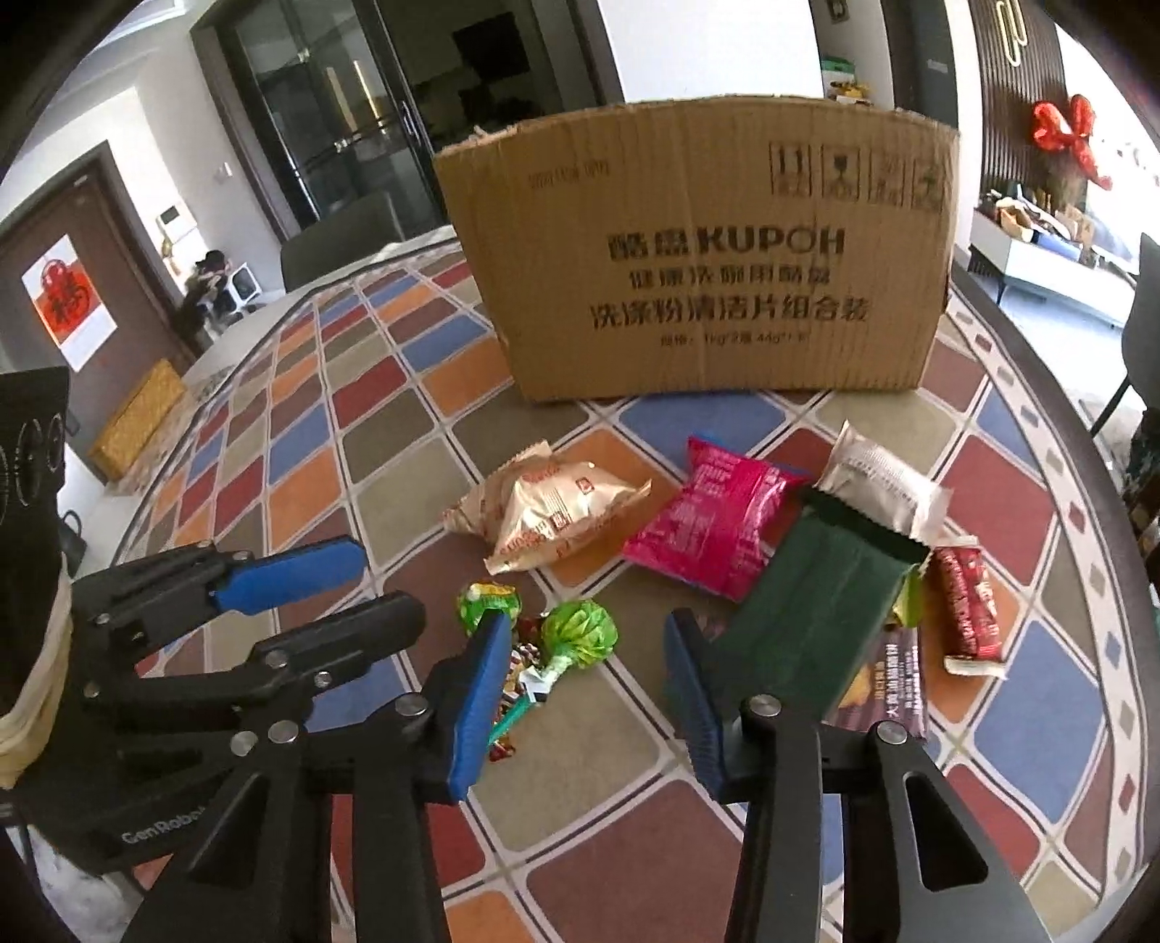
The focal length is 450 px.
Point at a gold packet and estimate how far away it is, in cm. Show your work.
Position in the image: (557, 505)
Opposite edges: (539, 466), (580, 548)
Apparent size = √((580 - 539)² + (548 - 466)²) = 92 px
Actual size ≈ 3.6 cm
Depth = focal length × actual size / apparent size = 450 × 3.6 / 92 = 17.6 cm
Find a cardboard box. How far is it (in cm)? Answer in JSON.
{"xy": [707, 244], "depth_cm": 16.0}
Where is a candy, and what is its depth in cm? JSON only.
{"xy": [960, 558], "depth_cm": 12.6}
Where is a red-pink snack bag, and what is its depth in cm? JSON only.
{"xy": [702, 538], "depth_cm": 15.5}
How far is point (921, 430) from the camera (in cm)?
18.5
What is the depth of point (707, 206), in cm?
14.6
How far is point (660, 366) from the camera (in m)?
0.218
